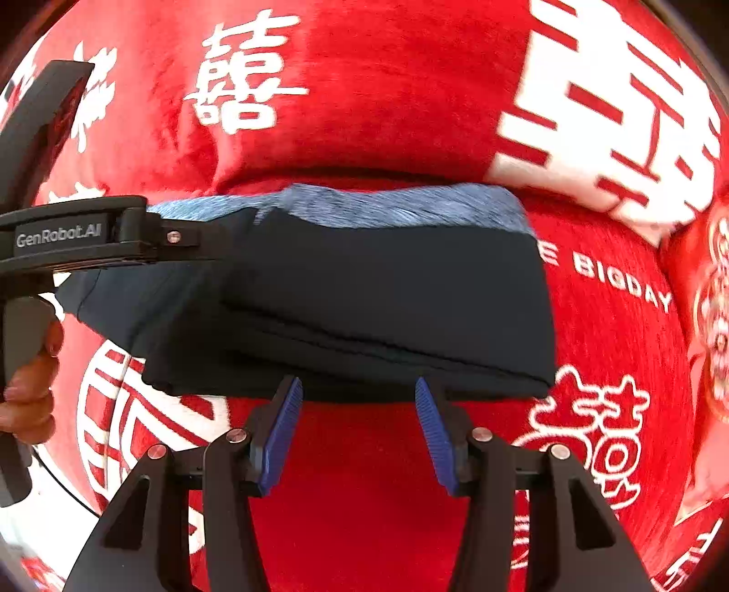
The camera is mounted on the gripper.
pixel of the pants - [365, 296]
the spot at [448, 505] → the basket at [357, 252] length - not in the image
3D dist the red blanket at [387, 114] to the spot at [321, 183] - 10.5 cm
distance camera to the spot at [536, 294] - 16.2 cm
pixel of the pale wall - not visible
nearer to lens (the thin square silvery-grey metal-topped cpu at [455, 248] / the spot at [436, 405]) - thin square silvery-grey metal-topped cpu not found
